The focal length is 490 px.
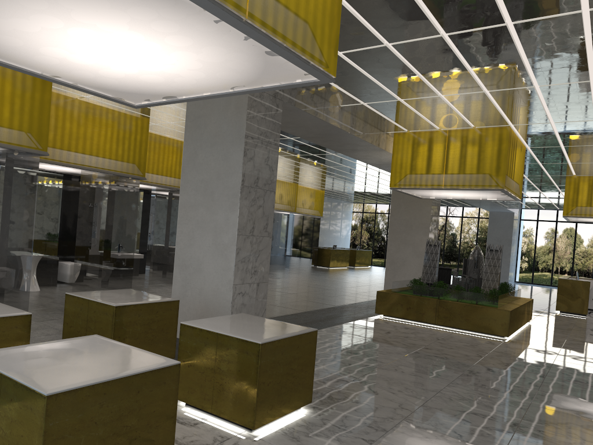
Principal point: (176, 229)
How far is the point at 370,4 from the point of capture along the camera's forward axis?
23.6ft

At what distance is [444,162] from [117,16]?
1350 centimetres

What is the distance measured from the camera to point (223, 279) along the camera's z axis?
33.0ft

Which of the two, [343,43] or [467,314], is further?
[467,314]

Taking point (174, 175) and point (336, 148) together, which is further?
point (174, 175)

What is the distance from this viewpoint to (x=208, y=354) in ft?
21.0

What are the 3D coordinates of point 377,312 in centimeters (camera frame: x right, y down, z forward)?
(651, 268, 1604)

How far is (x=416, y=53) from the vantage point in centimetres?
892

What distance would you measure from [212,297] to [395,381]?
12.2 feet

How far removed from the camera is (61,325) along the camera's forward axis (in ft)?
36.4

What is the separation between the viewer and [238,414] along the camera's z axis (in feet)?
19.9

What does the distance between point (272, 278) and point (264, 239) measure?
16072 mm

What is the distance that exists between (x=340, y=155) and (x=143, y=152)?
911 cm

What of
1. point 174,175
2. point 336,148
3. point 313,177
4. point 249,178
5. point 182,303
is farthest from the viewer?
point 313,177

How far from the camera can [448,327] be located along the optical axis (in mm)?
14978

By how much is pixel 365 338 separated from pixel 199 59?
32.2 feet

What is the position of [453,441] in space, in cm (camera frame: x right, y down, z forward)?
(352, 270, 631)

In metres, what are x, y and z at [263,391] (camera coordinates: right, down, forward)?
(1.05, 1.97, 6.01)

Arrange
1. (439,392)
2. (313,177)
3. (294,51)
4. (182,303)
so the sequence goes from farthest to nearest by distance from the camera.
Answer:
(313,177) > (182,303) > (439,392) > (294,51)

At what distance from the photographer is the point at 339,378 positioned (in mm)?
8705

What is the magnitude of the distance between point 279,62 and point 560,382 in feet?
30.5

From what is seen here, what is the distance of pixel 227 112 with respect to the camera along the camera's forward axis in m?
10.2

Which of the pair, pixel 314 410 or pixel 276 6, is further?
pixel 314 410
